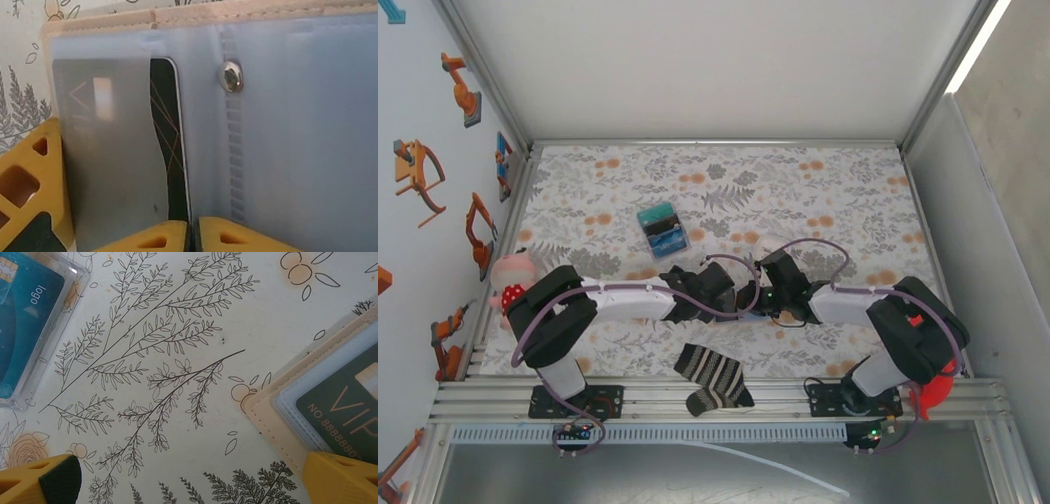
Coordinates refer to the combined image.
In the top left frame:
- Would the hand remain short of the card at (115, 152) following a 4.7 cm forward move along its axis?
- no
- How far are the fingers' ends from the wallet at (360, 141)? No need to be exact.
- 4 cm in a straight line.
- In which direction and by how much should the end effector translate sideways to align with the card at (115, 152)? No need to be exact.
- It's 2 cm left.
